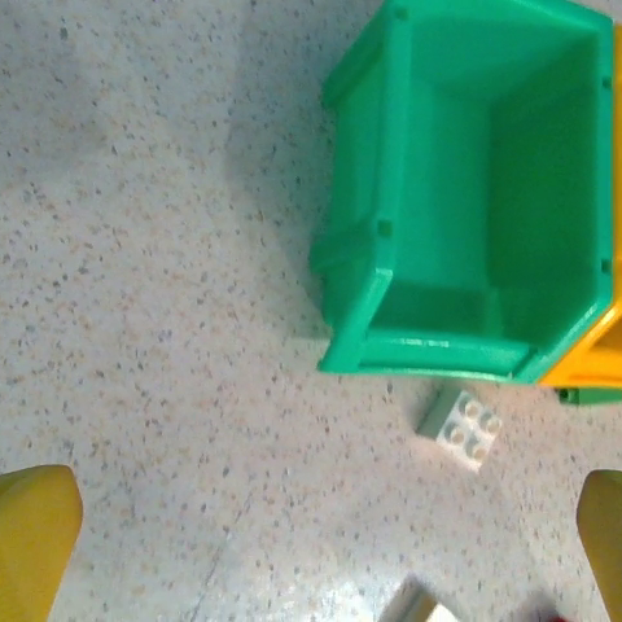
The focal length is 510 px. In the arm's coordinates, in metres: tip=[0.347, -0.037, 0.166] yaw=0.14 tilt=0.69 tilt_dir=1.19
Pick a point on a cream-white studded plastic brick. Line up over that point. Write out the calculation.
Cream-white studded plastic brick: pixel (459, 421)
Spot straight below the gripper: (203, 418)
Offset right in the picture ≈ 0.130 m
Offset up in the picture ≈ -0.004 m
Picture right, in the arm's axes = (cos(yaw), sin(yaw)) = (cos(0.14), sin(0.14)) = (0.990, 0.140)
Picture up, in the arm's axes = (-sin(yaw), cos(yaw)) = (-0.140, 0.990)
Move = offset right × picture right + offset up × picture up = 0.130 × (0.990, 0.140) + (-0.004) × (-0.140, 0.990) = (0.129, 0.014) m
New position = tip + move = (0.347, -0.037) + (0.129, 0.014) = (0.476, -0.023) m
Distance to move = √(0.129² + 0.014²) = 0.130 m
Lined up before the move (within 0.02 m)? 0.130 ≥ 0.02, so no
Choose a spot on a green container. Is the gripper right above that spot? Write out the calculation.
Green container: pixel (463, 255)
Spot straight below the gripper: (203, 418)
Offset right in the picture ≈ 0.145 m
Offset up in the picture ≈ 0.089 m
Picture right, in the arm's axes = (cos(yaw), sin(yaw)) = (cos(0.14), sin(0.14)) = (0.990, 0.140)
Picture up, in the arm's axes = (-sin(yaw), cos(yaw)) = (-0.140, 0.990)
Move = offset right × picture right + offset up × picture up = 0.145 × (0.990, 0.140) + 0.089 × (-0.140, 0.990) = (0.131, 0.108) m
New position = tip + move = (0.347, -0.037) + (0.131, 0.108) = (0.478, 0.071) m
Distance to move = √(0.131² + 0.108²) = 0.170 m
Lined up (within 0.02 m)? 0.170 ≥ 0.02, so no
